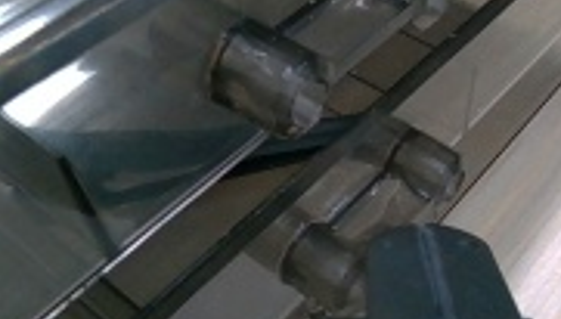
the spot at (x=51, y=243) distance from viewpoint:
73mm
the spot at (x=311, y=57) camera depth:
78mm
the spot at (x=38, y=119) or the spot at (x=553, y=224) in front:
the spot at (x=38, y=119)
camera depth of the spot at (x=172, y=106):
77mm
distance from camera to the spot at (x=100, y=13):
65mm
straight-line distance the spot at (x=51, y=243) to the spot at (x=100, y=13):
25mm
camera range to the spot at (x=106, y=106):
70mm
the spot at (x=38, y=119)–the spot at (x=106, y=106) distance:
7mm
